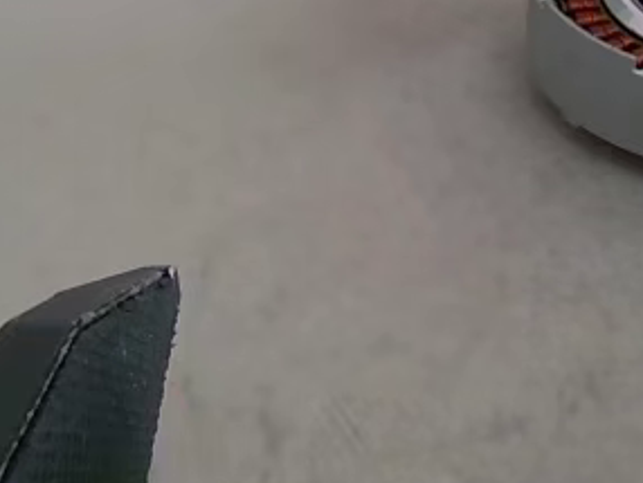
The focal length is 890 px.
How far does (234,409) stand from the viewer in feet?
0.46

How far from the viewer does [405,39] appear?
0.20m

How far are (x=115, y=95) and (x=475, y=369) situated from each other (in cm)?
10.2

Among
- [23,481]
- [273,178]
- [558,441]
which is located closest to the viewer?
[23,481]

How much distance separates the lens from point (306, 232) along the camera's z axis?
0.16 metres

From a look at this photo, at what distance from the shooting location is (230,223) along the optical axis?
0.543 feet

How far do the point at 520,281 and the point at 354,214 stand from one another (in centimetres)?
3.3

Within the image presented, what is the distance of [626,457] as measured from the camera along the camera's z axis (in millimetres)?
125

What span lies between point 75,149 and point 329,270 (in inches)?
2.48

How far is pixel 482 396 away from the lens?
135 millimetres

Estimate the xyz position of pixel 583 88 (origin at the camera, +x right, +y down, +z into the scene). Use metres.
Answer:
(0.048, -0.028, 0.161)

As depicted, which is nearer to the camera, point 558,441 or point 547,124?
point 558,441

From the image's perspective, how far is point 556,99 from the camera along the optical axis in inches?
6.67

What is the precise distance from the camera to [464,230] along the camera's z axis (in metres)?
0.16

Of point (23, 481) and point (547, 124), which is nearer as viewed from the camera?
point (23, 481)

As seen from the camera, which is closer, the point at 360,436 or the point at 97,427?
the point at 97,427

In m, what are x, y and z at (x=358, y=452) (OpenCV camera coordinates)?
(0.006, 0.031, 0.132)

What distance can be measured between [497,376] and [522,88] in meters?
0.07

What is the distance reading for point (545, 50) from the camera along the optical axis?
16.7 centimetres

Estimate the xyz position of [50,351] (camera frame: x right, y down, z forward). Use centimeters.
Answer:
(-2.1, 0.9, 7.2)

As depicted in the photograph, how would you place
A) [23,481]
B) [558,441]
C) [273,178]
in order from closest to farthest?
[23,481], [558,441], [273,178]

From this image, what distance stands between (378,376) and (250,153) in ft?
0.19
